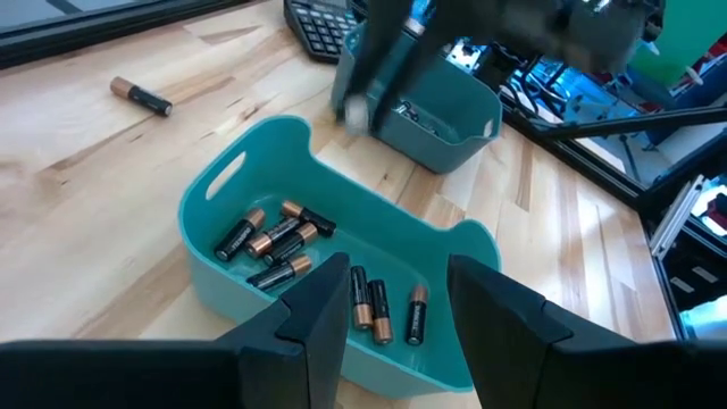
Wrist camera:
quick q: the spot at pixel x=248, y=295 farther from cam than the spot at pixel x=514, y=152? no
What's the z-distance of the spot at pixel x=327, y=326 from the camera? 7.5 centimetres
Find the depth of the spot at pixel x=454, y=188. 45.2 centimetres
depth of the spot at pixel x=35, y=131 26.7 centimetres
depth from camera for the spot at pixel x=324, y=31 51.7 centimetres
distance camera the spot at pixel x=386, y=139 43.8 centimetres
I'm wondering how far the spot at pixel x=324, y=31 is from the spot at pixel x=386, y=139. 20.3 centimetres
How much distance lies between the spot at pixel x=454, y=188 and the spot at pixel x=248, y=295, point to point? 32.1 centimetres
